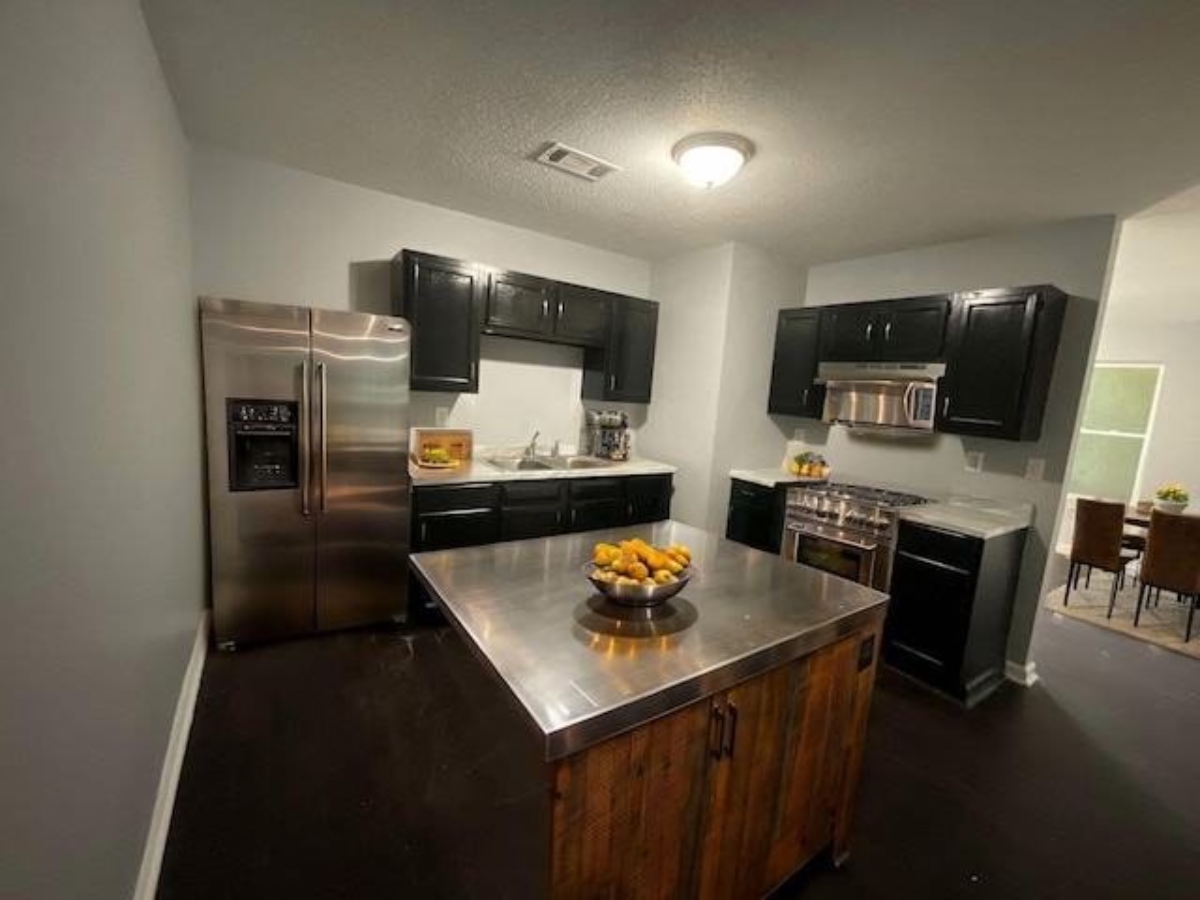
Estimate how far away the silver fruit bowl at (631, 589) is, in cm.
131.1
